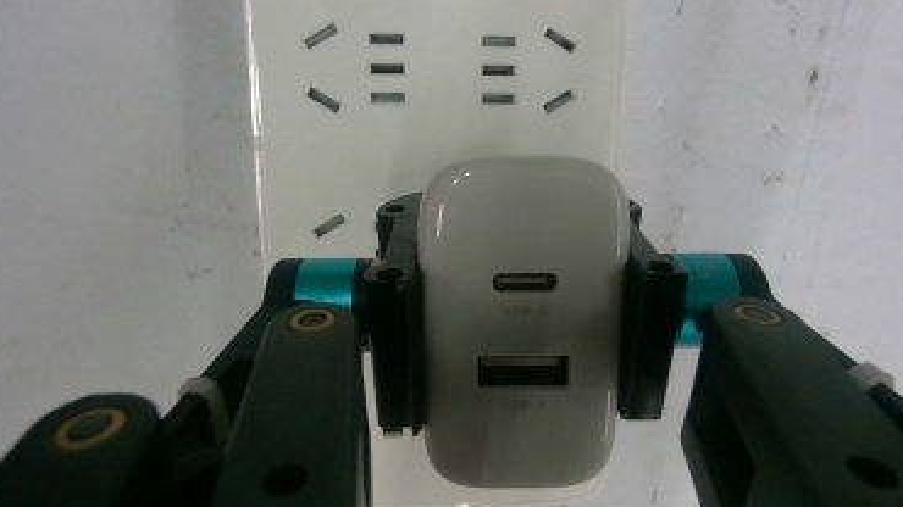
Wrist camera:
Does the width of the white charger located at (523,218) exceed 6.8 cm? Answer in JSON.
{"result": false}

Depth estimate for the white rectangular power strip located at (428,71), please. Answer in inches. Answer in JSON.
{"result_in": 5}

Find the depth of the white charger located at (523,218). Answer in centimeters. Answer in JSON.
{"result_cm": 9}

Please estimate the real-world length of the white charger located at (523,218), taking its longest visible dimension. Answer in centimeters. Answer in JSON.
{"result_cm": 6}

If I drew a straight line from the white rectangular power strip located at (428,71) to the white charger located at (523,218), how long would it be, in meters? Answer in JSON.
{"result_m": 0.05}

